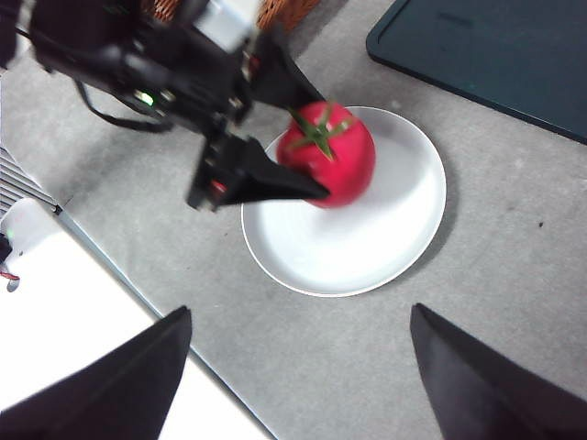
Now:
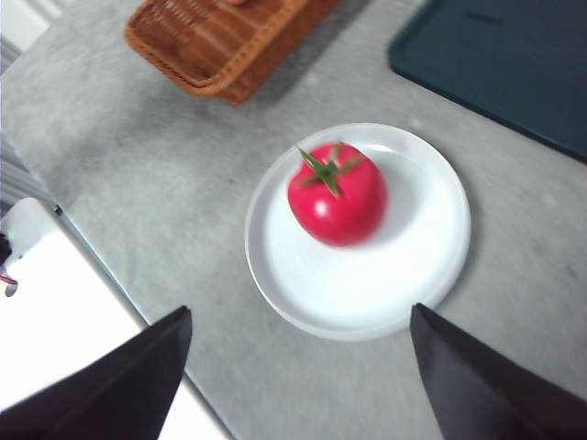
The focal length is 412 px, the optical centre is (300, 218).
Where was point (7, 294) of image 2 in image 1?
[9, 289]
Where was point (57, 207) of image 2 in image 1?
[56, 207]
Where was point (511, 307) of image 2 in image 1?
[489, 259]
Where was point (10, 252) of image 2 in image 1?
[11, 250]
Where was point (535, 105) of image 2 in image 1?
[501, 82]
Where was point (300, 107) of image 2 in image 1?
hidden
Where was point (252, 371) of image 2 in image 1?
[253, 338]
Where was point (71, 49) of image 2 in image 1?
hidden
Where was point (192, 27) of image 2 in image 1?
hidden
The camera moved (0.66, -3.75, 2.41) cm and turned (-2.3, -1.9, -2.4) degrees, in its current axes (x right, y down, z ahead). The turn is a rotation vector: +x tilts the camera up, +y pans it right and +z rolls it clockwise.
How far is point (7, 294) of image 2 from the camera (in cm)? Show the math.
Match in image 1: (9, 289)
Lens distortion: small
Corrected for the turn = (9, 289) rotated by (2.3, 1.9, 2.4) degrees = (28, 259)
Parallax in y = 259 - 294 = -35 px
Pixels from centre = 259 - 218 = 41 px
Depth = (focal length · move down - pixels from centre · move ahead) / parallax = (412 · (-3.75) - 41 · 2.41) / (-35) = (-1545 - 98.81) / (-35) = -1643.81 / (-35) = 47.0 cm
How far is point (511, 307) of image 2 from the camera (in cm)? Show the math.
Match in image 1: (489, 259)
Lens distortion: small
Corrected for the turn = (489, 259) rotated by (2.3, 1.9, 2.4) degrees = (504, 251)
Parallax in y = 251 - 307 = -56 px
Pixels from centre = 251 - 218 = 33 px
Depth = (focal length · move down - pixels from centre · move ahead) / parallax = (412 · (-3.75) - 33 · 2.41) / (-56) = (-1545 - 79.53) / (-56) = -1624.53 / (-56) = 29.0 cm
